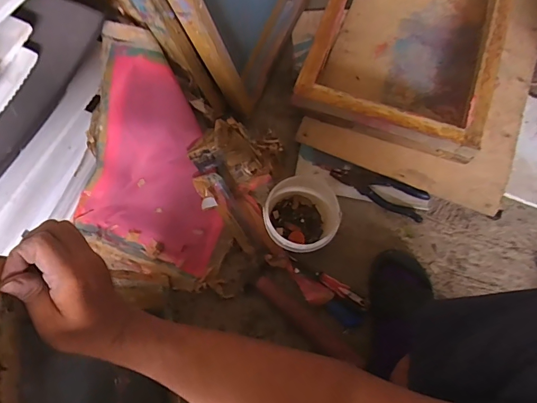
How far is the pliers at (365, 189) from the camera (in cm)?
77.7
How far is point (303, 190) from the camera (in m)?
0.668
